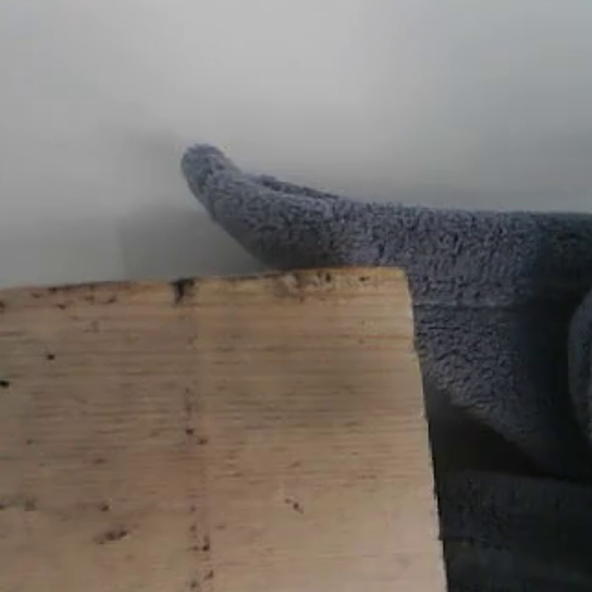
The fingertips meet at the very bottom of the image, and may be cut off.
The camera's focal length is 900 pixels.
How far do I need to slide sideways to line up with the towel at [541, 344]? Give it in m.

right 0.066 m

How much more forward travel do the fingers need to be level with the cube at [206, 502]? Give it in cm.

3.4 cm

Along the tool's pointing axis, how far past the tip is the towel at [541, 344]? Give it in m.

0.088 m

